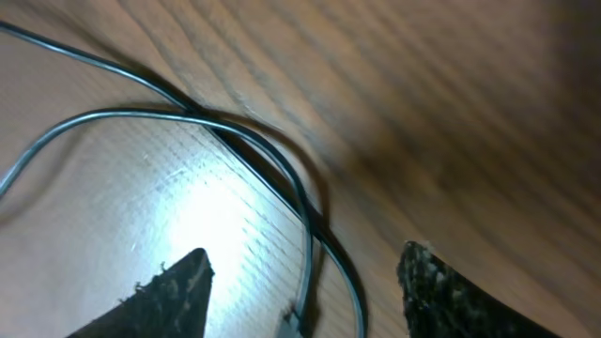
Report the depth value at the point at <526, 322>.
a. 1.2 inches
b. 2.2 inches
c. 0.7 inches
b

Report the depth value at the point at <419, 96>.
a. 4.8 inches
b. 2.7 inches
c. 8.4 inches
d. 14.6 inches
a

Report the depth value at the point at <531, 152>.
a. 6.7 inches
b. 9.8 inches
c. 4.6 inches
c

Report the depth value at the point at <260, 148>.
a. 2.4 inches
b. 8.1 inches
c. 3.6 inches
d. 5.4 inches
d

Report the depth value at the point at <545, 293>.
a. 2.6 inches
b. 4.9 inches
b

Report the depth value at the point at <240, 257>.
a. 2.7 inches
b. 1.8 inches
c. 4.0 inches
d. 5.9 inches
d

